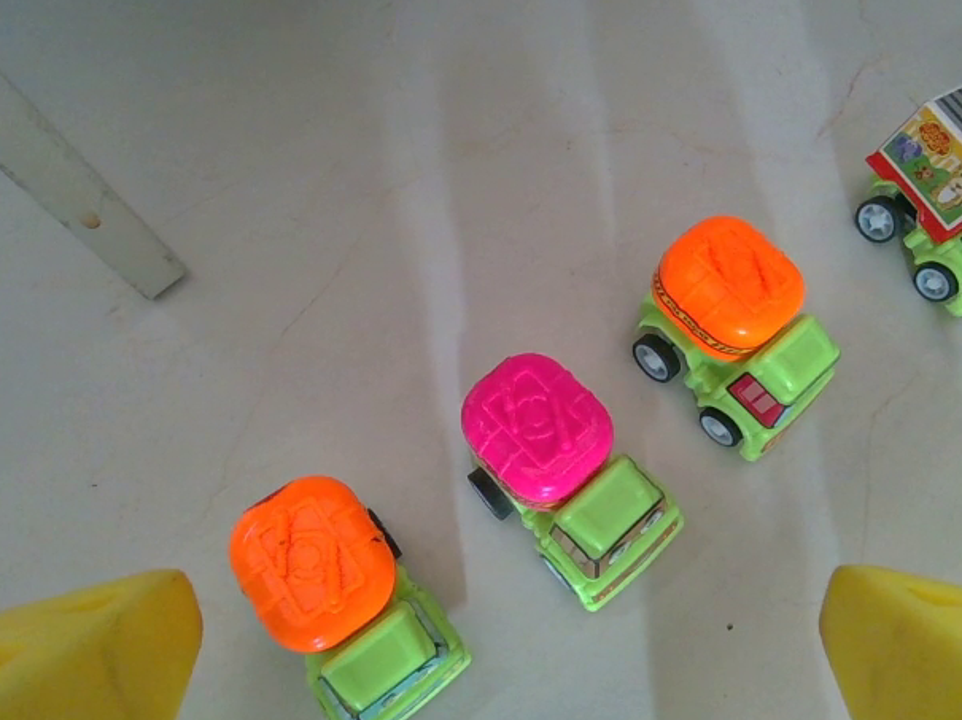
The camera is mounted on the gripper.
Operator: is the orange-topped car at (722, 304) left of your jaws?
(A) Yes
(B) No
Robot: (B)
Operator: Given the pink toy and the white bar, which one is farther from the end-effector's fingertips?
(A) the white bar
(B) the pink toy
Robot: (A)
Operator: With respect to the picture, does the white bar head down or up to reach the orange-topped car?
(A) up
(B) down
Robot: (B)
